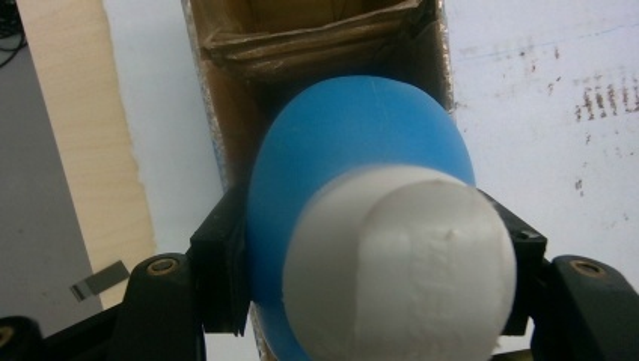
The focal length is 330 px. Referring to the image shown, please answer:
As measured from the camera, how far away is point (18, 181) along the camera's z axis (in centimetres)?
99.9

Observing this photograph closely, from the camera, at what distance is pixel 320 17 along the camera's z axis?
0.290 metres

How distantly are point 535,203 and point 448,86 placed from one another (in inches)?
9.68

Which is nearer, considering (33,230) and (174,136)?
(174,136)

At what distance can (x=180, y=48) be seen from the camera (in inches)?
11.92

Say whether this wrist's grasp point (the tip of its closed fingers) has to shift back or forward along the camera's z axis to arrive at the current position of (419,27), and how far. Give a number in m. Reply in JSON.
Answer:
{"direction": "forward", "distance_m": 0.036}

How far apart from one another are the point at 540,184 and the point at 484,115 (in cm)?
8.8

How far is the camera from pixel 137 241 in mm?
337

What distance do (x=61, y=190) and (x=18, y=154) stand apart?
16.3 centimetres

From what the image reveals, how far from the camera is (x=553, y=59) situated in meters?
0.300

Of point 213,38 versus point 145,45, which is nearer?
point 213,38

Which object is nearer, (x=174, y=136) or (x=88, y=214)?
(x=174, y=136)

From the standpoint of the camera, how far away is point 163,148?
31.3cm

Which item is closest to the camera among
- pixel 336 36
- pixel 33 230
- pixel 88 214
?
pixel 336 36

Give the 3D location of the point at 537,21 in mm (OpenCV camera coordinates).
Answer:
(198, -145, 296)

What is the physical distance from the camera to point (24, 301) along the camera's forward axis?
104.8cm

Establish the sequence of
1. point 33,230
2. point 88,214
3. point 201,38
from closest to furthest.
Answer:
point 201,38 < point 88,214 < point 33,230

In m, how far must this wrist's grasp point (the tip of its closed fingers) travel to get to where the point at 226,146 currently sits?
0.065

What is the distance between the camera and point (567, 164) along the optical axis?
12.28 inches

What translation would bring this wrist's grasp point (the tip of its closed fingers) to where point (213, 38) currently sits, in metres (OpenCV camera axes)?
(-0.058, -0.072, 0.033)

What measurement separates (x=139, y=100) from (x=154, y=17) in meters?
0.077

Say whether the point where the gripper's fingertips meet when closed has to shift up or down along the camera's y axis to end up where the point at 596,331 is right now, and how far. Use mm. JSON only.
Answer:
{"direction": "down", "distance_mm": 17}

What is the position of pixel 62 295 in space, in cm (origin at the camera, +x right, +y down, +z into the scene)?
(-82.9, 37.0, 104.4)

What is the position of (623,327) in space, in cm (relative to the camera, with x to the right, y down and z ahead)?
(5.0, 2.4, 5.4)

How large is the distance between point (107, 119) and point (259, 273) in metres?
0.319

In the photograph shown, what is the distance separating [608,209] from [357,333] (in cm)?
38.2

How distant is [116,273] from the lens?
1.124 ft
